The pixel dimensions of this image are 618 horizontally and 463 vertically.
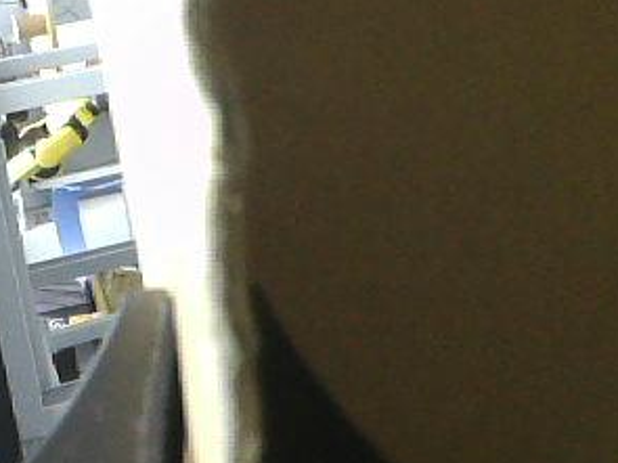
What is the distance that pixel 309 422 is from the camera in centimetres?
8.9

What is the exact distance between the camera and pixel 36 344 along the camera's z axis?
1.81 m

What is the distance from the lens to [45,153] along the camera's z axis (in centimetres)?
382.8

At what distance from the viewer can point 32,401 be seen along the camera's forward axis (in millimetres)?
1771

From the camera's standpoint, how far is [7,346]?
1.76 m

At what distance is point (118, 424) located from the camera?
0.09 metres

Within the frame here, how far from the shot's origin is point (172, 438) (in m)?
0.09

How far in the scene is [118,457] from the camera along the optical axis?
8.3 centimetres
